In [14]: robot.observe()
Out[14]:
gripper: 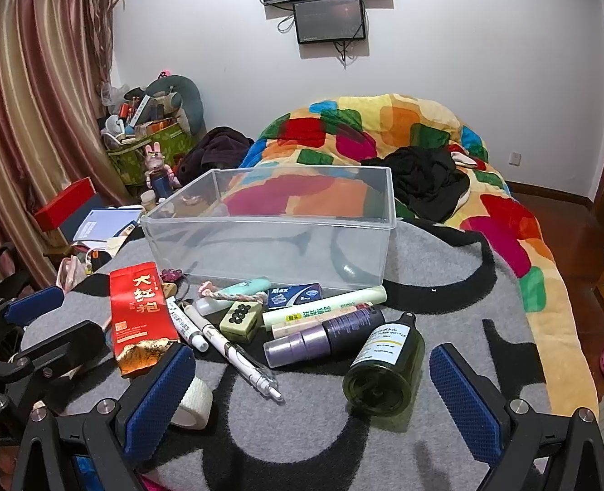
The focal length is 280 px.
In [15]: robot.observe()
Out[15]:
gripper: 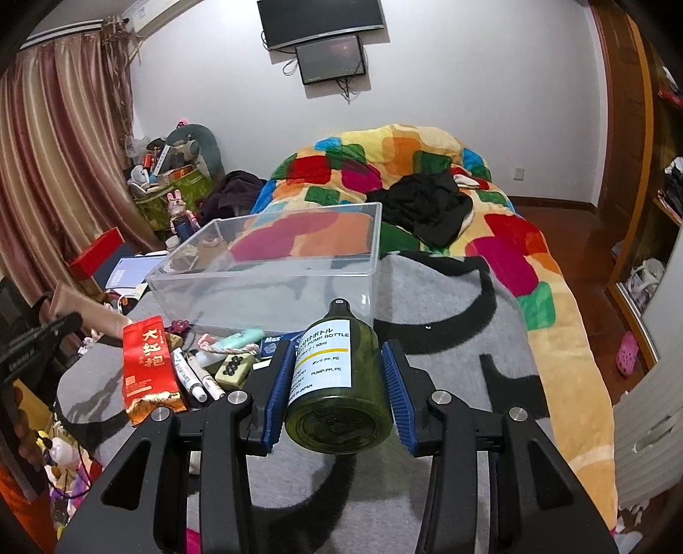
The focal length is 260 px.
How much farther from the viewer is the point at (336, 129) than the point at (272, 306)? Something like 129.7 cm.
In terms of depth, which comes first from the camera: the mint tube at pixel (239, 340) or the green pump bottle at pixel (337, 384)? The green pump bottle is closest.
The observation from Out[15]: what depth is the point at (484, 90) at The depth is 115.3 cm.
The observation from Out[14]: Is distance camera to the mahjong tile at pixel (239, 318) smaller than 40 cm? yes
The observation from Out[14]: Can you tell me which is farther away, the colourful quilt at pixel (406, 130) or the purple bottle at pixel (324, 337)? Looks like the colourful quilt.
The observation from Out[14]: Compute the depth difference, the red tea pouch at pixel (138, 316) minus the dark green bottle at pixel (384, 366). The red tea pouch at pixel (138, 316) is farther by 6.9 cm.
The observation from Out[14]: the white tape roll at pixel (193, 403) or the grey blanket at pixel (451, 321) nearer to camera That's the white tape roll.
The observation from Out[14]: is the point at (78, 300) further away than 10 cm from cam yes
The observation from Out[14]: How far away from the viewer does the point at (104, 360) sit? The depth is 19.6 cm.
